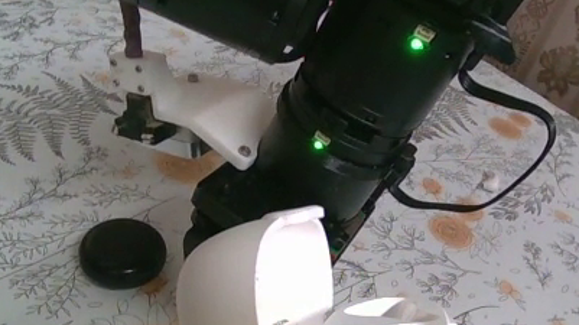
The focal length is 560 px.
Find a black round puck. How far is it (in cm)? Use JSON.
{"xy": [122, 252], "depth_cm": 33.0}
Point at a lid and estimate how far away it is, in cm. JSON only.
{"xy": [256, 283], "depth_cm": 6.6}
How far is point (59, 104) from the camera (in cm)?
43.7
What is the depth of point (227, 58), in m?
0.564
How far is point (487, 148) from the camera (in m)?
0.596
